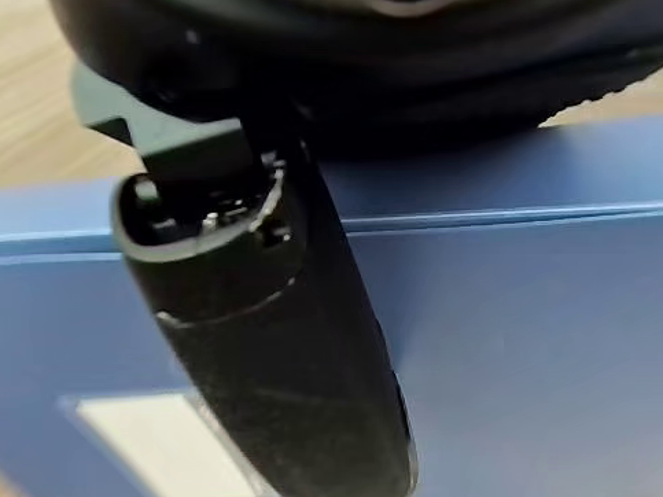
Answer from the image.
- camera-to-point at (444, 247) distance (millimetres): 76
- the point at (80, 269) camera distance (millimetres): 88
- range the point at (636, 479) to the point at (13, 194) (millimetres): 216
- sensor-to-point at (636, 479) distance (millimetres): 143
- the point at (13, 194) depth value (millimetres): 107
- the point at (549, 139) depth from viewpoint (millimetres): 81
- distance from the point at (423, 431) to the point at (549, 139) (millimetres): 91
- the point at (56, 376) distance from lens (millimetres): 110
